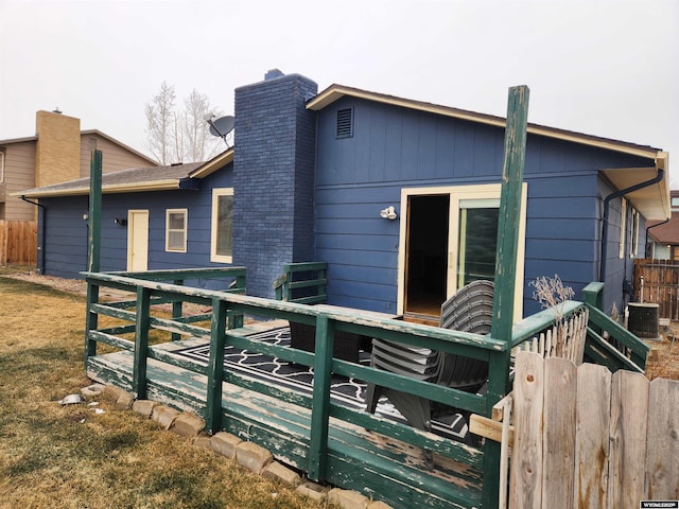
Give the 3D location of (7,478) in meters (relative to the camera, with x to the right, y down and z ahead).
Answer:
(-1.97, 1.33, 2.62)

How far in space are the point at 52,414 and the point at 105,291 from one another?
8.09 m

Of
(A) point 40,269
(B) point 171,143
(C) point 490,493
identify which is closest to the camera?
(C) point 490,493

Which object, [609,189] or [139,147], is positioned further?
[139,147]

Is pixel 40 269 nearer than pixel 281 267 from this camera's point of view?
No

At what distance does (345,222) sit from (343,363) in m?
4.53

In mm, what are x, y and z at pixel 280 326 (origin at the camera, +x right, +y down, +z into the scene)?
(-847, 1031, 6340)

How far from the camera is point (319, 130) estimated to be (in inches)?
280

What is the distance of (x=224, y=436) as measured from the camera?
305cm

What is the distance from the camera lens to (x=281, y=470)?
2701mm

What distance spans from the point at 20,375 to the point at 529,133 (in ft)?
19.7

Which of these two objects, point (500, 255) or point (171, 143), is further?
point (171, 143)

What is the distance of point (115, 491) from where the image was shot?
253 centimetres

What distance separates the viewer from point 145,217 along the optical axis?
34.6 ft

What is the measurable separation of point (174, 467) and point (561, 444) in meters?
2.29

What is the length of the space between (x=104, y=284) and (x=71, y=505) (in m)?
2.36

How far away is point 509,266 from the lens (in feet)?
6.44

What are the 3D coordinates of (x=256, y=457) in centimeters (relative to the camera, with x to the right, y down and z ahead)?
(-53, 130, 281)

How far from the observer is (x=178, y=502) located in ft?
7.98

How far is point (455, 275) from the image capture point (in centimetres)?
576

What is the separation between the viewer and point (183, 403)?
3.45 m

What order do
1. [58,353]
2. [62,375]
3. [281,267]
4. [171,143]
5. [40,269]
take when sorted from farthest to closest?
[171,143]
[40,269]
[281,267]
[58,353]
[62,375]

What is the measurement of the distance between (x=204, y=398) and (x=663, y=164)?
5.17 m
